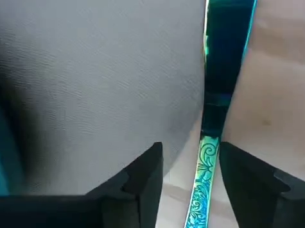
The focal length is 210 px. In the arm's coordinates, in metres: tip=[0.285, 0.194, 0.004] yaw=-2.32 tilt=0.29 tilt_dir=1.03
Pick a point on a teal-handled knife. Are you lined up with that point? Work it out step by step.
Teal-handled knife: at (211, 132)
Going straight down, the gripper lands at: (195, 139)
Gap right in the image: about 0.009 m
Gap up in the image: about 0.005 m
Image right, in the arm's axes = (cos(yaw), sin(yaw)) = (cos(-2.32), sin(-2.32)) = (-0.681, -0.732)
Image up, in the arm's axes = (-sin(yaw), cos(yaw)) = (0.732, -0.681)
Move = gap right * image right + gap up * image up = 0.009 * (-0.681, -0.732) + 0.005 * (0.732, -0.681) = (-0.002, -0.010) m
New position = tip + move = (0.285, 0.194) + (-0.002, -0.010) = (0.283, 0.184) m
Distance to move = sqrt((-0.002)^2 + (-0.010)^2) = 0.010 m
Lined up (within 0.02 m)? 0.010 < 0.02, so yes
